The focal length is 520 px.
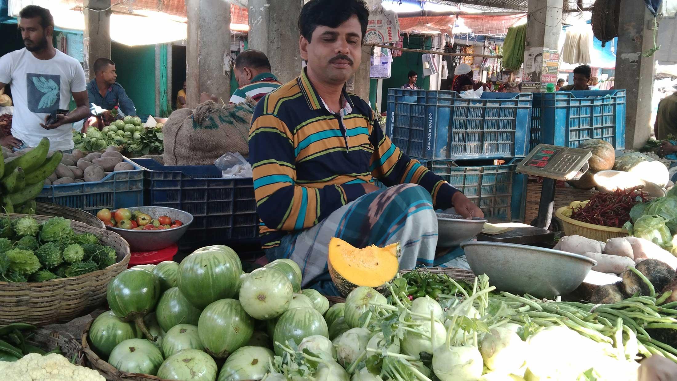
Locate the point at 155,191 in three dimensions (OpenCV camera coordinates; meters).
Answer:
(-1.18, 0.01, 3.38)

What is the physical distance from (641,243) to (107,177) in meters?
3.04

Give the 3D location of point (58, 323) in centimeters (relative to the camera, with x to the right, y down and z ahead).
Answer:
(-111, 53, 209)

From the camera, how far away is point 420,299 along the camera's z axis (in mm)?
1337

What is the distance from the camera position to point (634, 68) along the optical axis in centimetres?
688

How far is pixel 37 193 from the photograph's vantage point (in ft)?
9.14

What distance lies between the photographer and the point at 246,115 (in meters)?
3.78

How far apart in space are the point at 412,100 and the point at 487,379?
3.64 metres

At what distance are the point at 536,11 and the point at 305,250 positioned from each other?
5.33m

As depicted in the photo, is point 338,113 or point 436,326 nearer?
point 436,326

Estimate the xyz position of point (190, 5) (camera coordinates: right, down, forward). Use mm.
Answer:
(-2326, -2913, 8273)

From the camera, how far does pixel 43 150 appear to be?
2.83m

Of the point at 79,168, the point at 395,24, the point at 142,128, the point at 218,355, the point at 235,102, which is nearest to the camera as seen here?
the point at 218,355

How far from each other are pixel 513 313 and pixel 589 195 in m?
3.61

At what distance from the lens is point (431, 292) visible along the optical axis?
1932mm

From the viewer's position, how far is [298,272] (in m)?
1.80

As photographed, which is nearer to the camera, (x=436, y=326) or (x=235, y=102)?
(x=436, y=326)

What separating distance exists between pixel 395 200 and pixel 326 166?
16.4 inches

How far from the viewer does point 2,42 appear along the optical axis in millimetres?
11648

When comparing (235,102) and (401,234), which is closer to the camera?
(401,234)

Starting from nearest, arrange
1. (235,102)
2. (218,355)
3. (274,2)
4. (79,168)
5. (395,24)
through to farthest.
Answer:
(218,355) < (79,168) < (235,102) < (274,2) < (395,24)

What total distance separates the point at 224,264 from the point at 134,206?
1.93 metres

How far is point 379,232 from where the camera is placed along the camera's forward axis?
2455 millimetres
